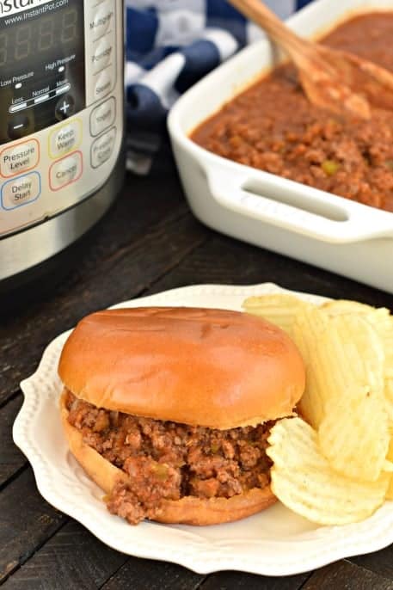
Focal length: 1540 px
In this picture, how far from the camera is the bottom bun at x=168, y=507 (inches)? Close to 26.0 in.
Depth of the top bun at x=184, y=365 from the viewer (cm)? Roughly 67.4 cm from the viewpoint.
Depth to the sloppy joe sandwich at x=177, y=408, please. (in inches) I'd say 26.1 in.
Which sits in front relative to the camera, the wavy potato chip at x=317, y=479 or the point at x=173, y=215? It's the wavy potato chip at x=317, y=479.
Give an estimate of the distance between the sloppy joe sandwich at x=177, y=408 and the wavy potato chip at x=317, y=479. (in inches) Close to 2.7 in.
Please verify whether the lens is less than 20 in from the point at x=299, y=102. Nope.
